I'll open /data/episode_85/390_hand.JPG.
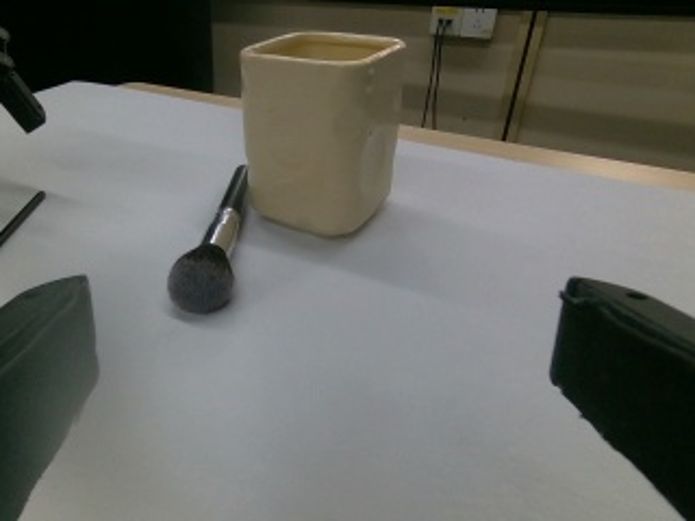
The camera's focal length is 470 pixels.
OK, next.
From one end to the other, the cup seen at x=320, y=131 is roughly 134 millimeters.
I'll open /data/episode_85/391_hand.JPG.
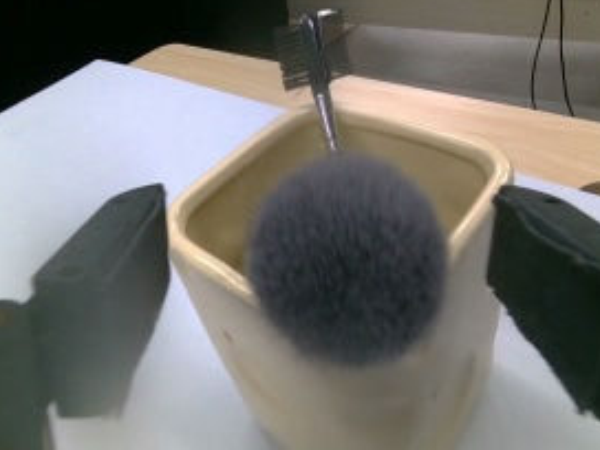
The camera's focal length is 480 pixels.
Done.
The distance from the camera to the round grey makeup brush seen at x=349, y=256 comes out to 67 millimeters.
